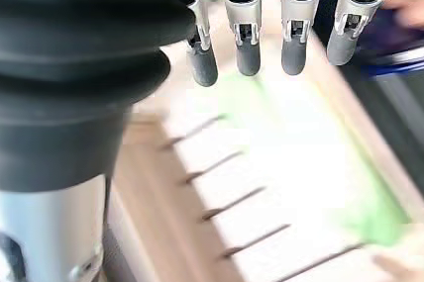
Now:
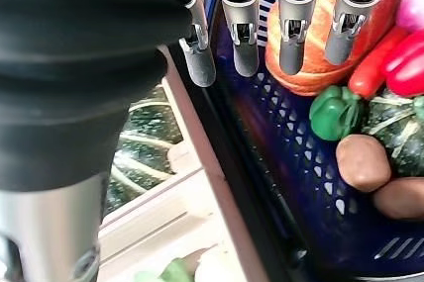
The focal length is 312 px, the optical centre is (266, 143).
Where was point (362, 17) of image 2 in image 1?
on the gripper
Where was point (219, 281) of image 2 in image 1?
[307, 107]
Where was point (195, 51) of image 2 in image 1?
on the gripper
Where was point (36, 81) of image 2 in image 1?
on the gripper
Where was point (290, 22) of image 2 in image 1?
on the gripper
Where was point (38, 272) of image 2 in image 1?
on the gripper
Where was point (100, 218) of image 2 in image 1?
on the gripper
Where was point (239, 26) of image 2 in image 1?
on the gripper
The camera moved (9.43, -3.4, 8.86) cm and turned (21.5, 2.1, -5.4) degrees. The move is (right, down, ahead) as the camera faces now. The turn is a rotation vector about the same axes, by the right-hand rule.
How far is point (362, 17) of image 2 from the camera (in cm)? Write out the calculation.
In image 1: it moves with the camera, so can't triangulate
Depth by eye ≈ 14.4 cm
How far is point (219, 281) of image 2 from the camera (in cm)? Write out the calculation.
In image 1: (307, 107)
Lens distortion: small
Corrected for the turn = (307, 107) rotated by (-21.5, -2.1, 5.4) degrees = (294, 230)
Disparity in x = 294 - 219 = 75 px
Pixels from centre = 294 - 266 = 28 px
Depth = (focal length * move right - pixels from centre * move ahead) / disparity = (312 * 9.43 - 28 * 8.86) / 75 = (2942.16 - 248.08) / 75 = 2694.08 / 75 = 35.9 cm
